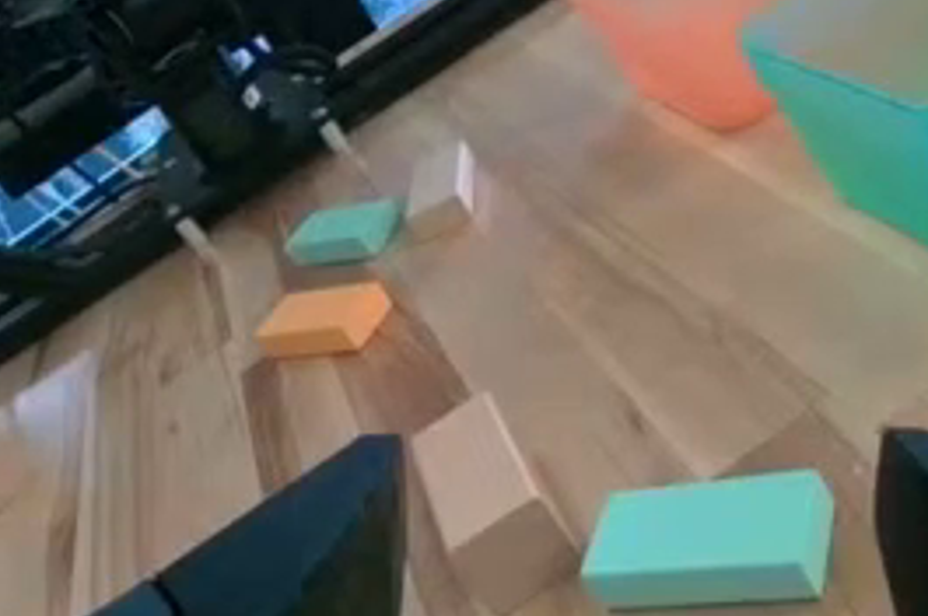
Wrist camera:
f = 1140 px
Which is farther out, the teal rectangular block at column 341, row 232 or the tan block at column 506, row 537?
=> the teal rectangular block
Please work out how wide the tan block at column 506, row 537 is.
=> roughly 3.0 cm
